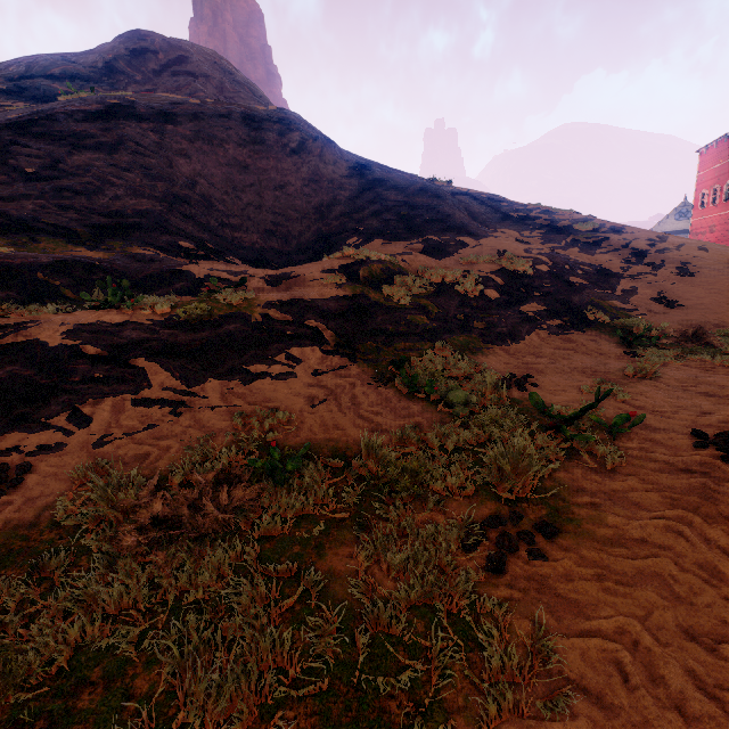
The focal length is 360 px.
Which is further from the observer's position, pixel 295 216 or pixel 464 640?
pixel 295 216

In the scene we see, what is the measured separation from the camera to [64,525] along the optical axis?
3.29 meters

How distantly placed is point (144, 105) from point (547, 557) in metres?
18.7

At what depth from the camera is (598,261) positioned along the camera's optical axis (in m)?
13.7

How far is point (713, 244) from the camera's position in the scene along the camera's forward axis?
15.1m

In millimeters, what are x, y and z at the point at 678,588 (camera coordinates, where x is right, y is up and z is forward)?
(1988, -1418, 2309)

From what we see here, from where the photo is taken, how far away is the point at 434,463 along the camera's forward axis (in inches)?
156

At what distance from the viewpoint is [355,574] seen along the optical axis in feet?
8.59

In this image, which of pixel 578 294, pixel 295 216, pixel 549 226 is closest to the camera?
pixel 578 294

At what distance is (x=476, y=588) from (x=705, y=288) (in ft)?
45.3

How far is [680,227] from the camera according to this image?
60719 millimetres

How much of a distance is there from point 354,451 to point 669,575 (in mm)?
2884

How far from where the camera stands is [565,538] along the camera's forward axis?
2.79m

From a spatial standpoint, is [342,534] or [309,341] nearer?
[342,534]

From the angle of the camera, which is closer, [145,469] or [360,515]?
[360,515]

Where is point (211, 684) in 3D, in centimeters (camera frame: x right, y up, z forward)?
(-80, -166, 190)

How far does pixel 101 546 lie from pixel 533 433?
458cm

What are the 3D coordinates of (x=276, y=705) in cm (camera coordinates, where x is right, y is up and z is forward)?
(-44, -171, 183)

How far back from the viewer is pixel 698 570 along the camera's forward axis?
2438 mm

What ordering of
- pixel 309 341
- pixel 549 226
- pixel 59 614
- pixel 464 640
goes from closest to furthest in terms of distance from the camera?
pixel 464 640 < pixel 59 614 < pixel 309 341 < pixel 549 226

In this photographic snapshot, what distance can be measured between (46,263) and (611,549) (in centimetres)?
1013

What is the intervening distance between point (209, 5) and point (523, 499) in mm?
93915

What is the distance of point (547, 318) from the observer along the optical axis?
31.2 feet
